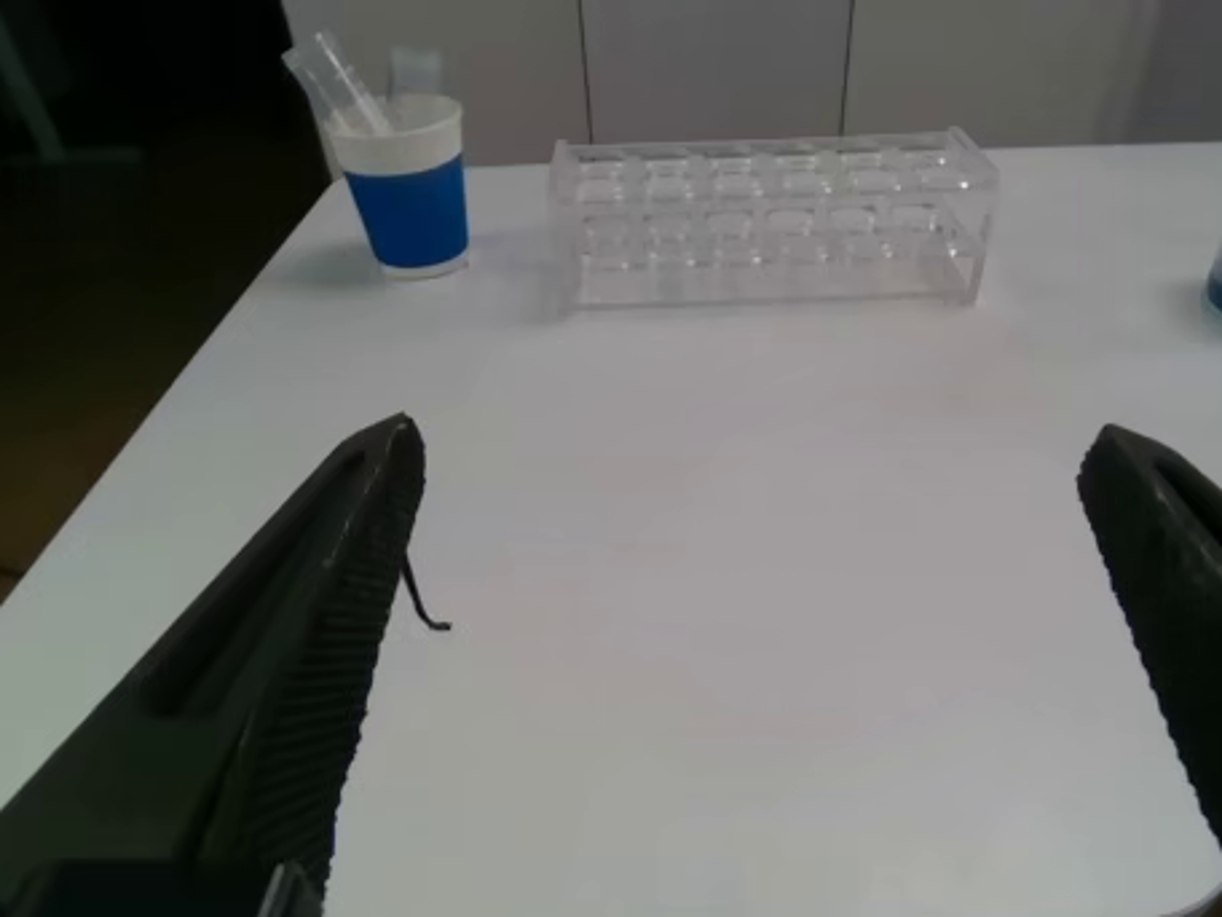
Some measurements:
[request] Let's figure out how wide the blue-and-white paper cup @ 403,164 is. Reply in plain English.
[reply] The width across the blue-and-white paper cup @ 403,164 works out to 0.062 m.
